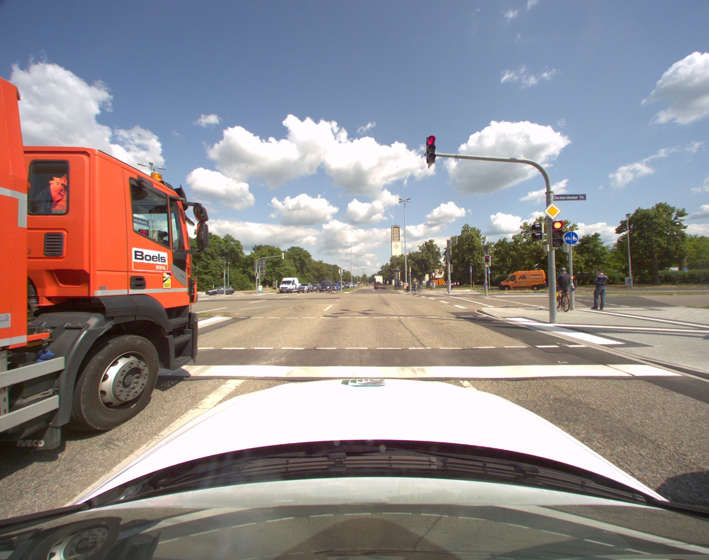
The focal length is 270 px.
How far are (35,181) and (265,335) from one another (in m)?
5.20

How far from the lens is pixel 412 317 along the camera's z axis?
10481mm

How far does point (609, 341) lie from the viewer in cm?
599

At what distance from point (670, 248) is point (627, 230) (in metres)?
4.46

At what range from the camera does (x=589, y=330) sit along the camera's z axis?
7183mm

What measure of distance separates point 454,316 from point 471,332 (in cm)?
308

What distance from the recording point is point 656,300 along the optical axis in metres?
14.5

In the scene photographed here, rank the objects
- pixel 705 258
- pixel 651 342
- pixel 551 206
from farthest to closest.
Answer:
pixel 705 258 > pixel 551 206 > pixel 651 342

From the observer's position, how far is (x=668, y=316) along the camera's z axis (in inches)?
358

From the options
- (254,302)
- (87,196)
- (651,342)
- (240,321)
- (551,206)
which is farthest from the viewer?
(254,302)

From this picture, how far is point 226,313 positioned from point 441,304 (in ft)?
35.6

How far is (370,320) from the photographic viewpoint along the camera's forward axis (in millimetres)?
9864

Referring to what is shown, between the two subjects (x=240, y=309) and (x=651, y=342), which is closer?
(x=651, y=342)

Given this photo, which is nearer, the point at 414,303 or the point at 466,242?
the point at 414,303

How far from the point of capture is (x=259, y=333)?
25.0 feet

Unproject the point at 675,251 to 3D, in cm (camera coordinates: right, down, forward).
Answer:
(3675, -311, 3089)

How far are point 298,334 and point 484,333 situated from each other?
16.7 ft

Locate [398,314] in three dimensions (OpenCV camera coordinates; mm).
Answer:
(1700, 1527, 11537)

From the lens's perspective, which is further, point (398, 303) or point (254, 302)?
point (254, 302)

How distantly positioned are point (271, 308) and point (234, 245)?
5583 centimetres

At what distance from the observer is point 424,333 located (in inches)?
290

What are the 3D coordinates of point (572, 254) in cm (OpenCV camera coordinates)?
(2606, -286, 3250)

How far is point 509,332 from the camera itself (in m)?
7.33
